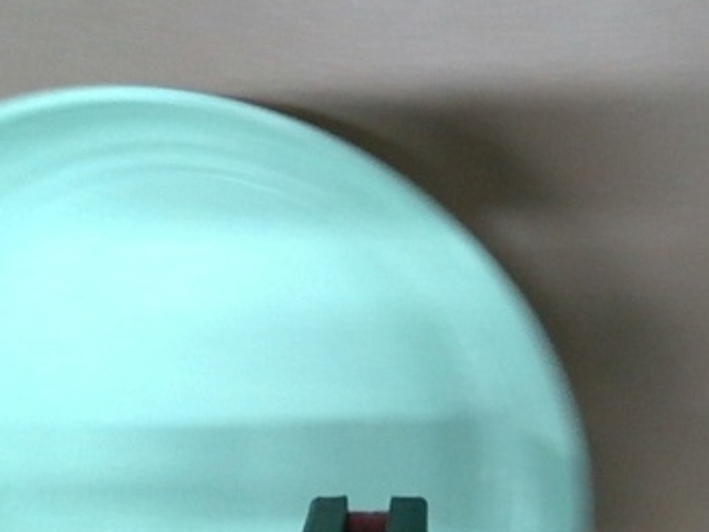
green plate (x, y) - 5,361
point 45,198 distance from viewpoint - 7 in
